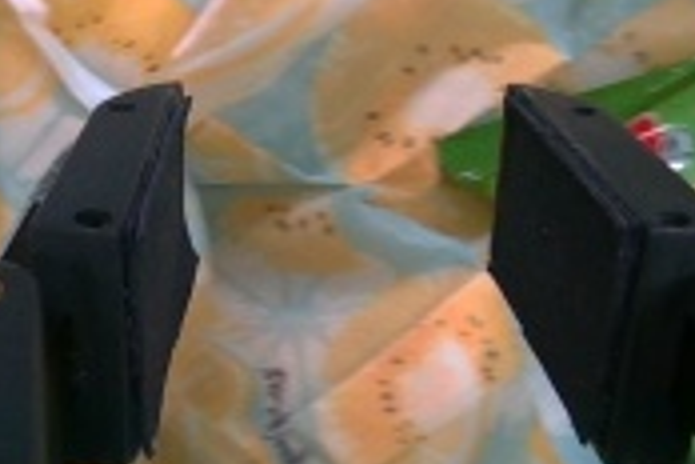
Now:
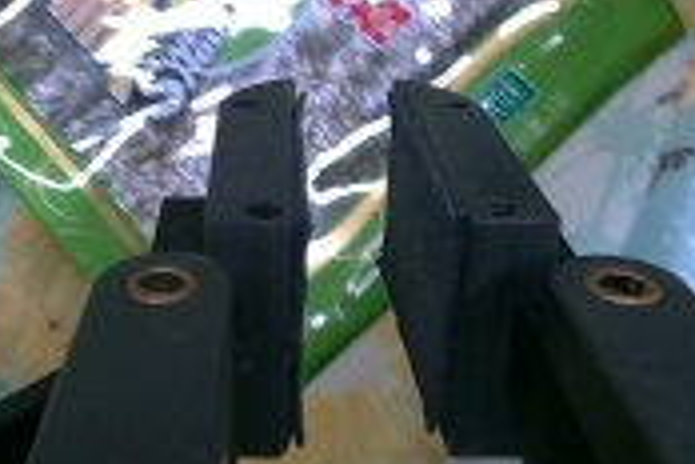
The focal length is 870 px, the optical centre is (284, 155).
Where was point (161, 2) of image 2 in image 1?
out of view
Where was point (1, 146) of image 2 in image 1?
out of view
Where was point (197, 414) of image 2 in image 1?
on the gripper
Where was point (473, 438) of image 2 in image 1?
on the gripper
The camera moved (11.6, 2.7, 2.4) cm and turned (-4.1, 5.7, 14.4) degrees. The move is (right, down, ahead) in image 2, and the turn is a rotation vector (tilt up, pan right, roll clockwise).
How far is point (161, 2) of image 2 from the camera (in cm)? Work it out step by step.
In image 1: out of view, so can't triangulate
Depth ~ 14.7 cm
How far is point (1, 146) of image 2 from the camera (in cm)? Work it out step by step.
In image 1: out of view, so can't triangulate
Depth ~ 13.6 cm
